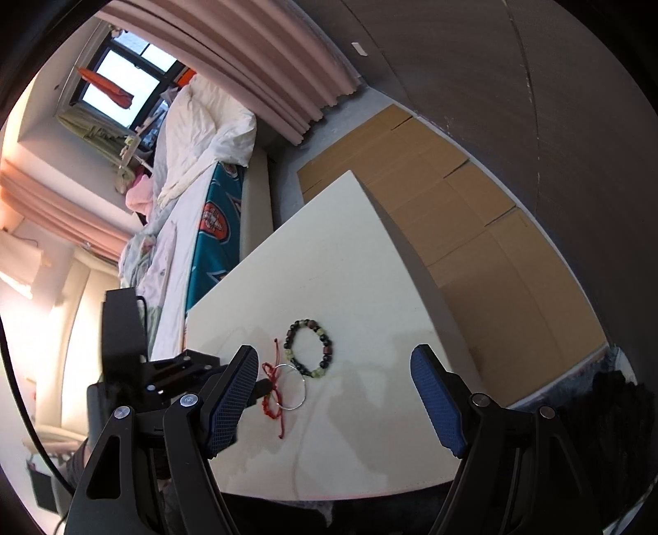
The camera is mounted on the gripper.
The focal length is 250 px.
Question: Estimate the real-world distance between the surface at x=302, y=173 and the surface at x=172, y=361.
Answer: 129.8 centimetres

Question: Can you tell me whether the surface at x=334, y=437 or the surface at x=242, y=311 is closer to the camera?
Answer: The surface at x=334, y=437

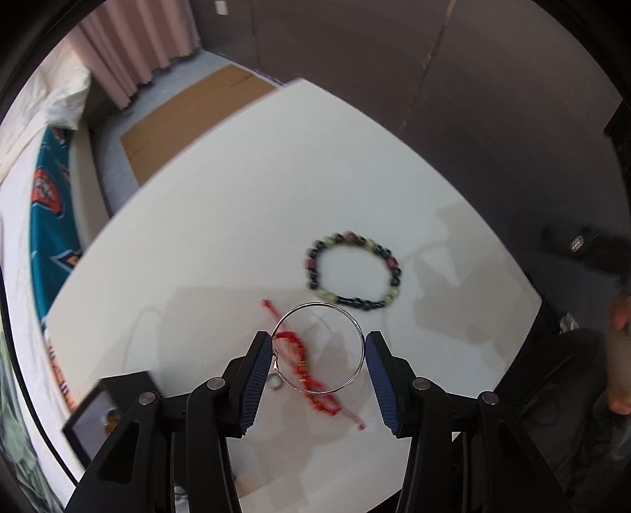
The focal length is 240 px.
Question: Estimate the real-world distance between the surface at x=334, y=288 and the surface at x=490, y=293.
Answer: 13.7 centimetres

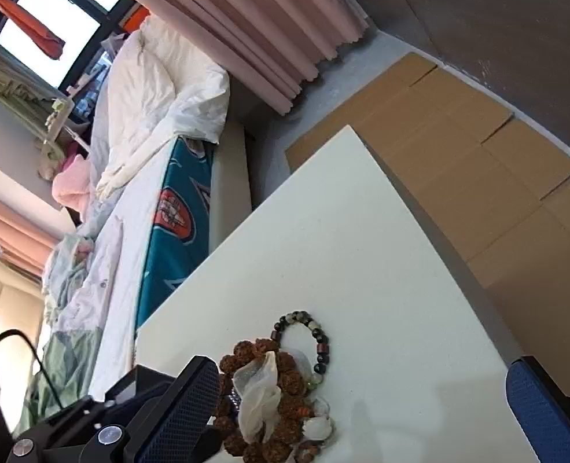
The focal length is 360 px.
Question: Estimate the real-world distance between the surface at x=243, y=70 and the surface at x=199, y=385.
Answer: 151.9 centimetres

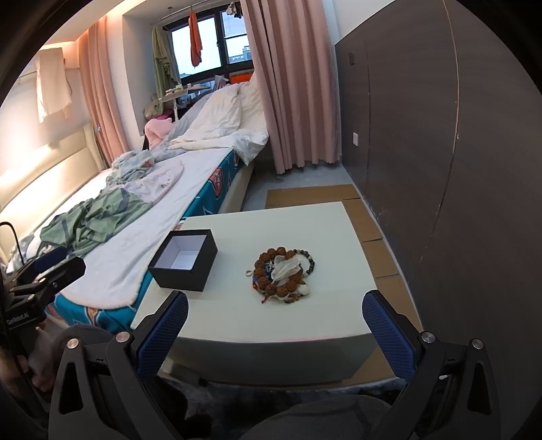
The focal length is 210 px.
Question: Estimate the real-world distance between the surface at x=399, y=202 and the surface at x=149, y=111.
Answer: 251.1 centimetres

